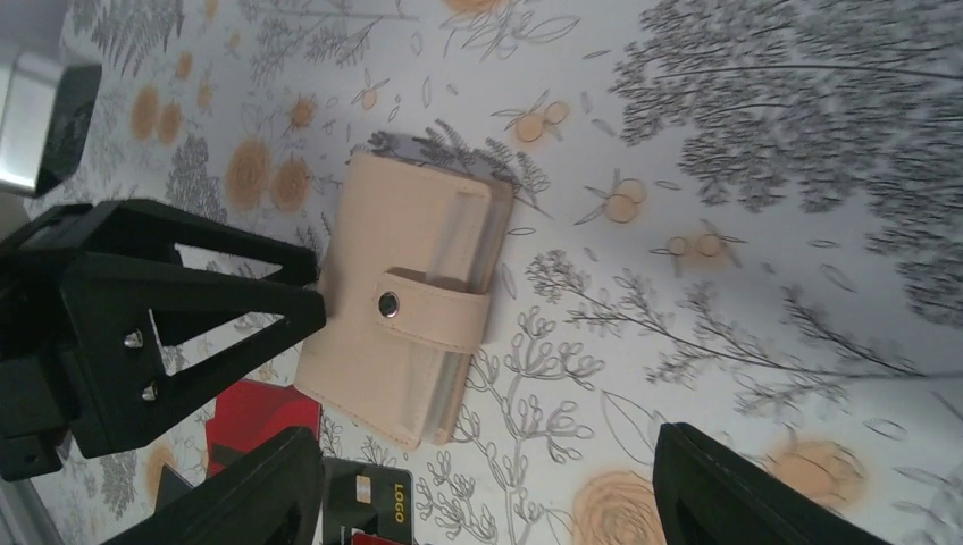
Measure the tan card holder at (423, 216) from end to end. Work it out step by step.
Actual span ≈ 10.5 cm
Edges: (371, 428), (434, 169)
Apparent span = √((434 − 371)² + (428 − 169)²) = 267 px
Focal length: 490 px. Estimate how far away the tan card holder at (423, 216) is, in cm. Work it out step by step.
Distance = focal length × actual span / apparent span = 490 × 10.5 / 267 = 19.3 cm
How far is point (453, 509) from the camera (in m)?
0.186
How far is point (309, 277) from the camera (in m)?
0.233
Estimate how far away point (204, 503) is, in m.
0.063
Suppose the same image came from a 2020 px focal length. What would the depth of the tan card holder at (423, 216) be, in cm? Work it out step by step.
Distance = focal length × actual span / apparent span = 2020 × 10.5 / 267 = 79.4 cm
